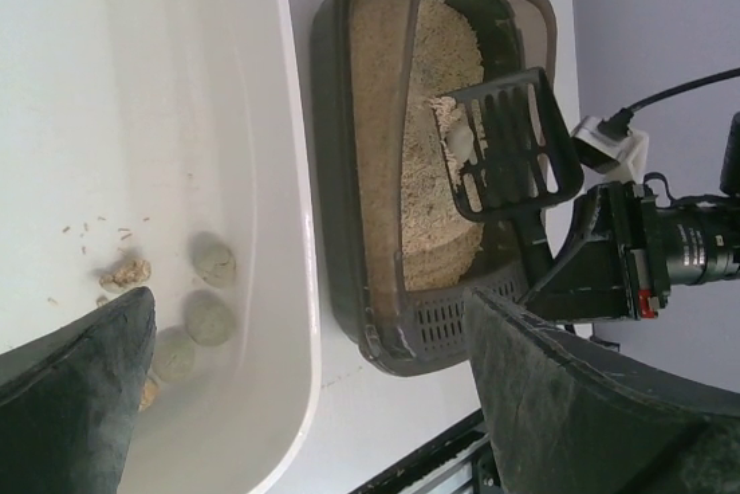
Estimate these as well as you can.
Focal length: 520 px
Input: Suppose two grippers wait at opposite side edges of the image. Which one, left or right, has the longer reach to the black slotted plastic scoop at x=510, y=146?
Output: left
Input: To slide the black slotted plastic scoop at x=510, y=146 toward the centre of the photo, which side of it should you push on, left or right?
Output: right
